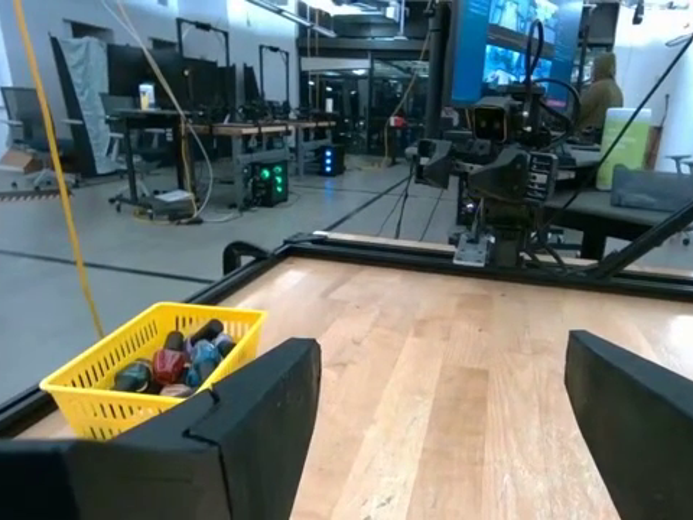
(1) How close are the fingertips to the yellow tray at pixel <100, 410>, distance-wise?
Solution: 12.3 inches.
